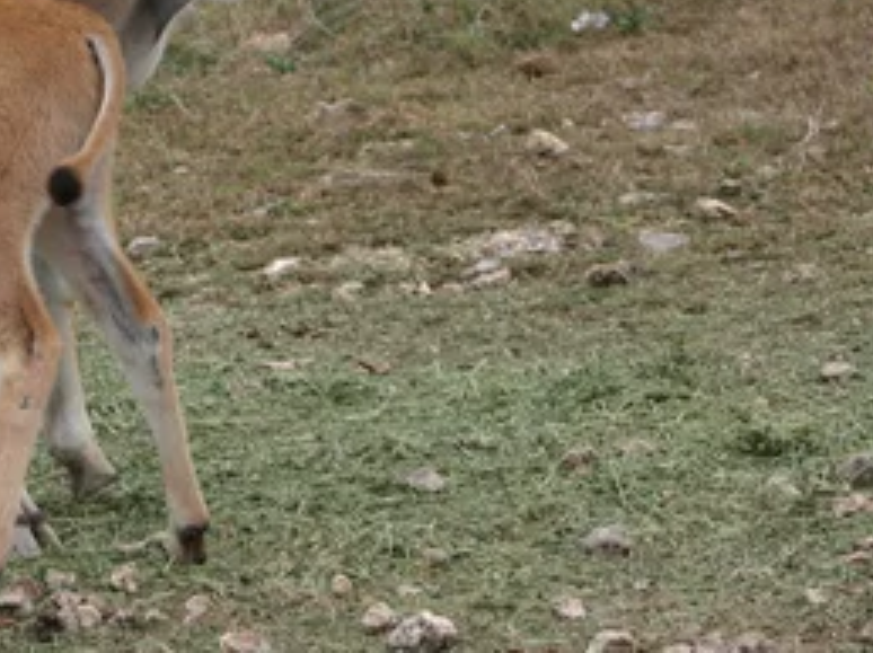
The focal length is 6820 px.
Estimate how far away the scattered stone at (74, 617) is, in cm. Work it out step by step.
Edge pixels: (33, 615), (107, 612)
Actual size: about 12.8 cm
Apparent size = sqrt((107 - 33)^2 + (615 - 612)^2) = 74 px
Depth = focal length * actual size / apparent size = 6820 * 12.8 / 74 = 1179.7 cm
